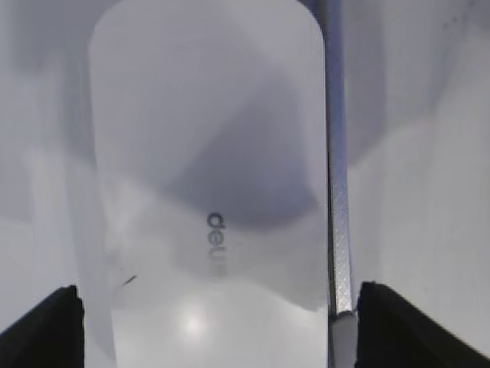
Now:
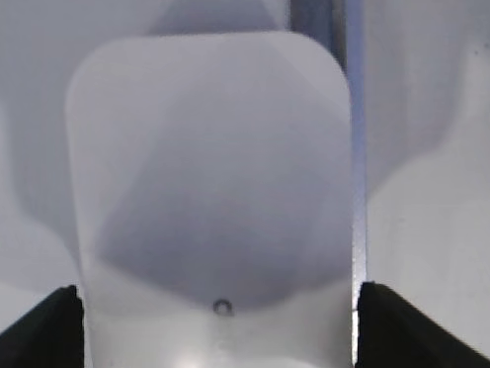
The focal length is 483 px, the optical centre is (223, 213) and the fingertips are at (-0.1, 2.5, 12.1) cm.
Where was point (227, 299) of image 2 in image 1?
[219, 214]
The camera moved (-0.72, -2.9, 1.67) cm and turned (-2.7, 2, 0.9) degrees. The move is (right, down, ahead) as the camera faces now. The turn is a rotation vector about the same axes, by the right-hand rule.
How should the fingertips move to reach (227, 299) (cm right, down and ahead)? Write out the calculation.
Match in image 1: (219, 214)
Lens distortion: small
Corrected for the turn = (219, 214) rotated by (2.7, -2, -0.9) degrees = (202, 191)
Parallax in y = 191 - 299 = -108 px
Pixels from centre = 191 - 213 = -22 px
Depth = (focal length * move down - pixels from centre * move ahead) / parallax = (483 * (-2.9) - (-22) * 1.67) / (-108) = (-1400.7 - (-36.74)) / (-108) = -1363.96 / (-108) = 12.6 cm
Right of the camera = (x - centre x) * depth / focal length = (227 - 223) * 12.6 / 483 = 0.1 cm
Down from the camera = (y - centre y) * depth / focal length = (299 - 213) * 12.6 / 483 = 2.2 cm
Offset = (right, down, depth) - fingertips = (0.1, 2.2, 12.6) - (-0.1, 2.5, 12.1) = (0.2, -0.3, 0.5) cm
Between the fingers? maybe
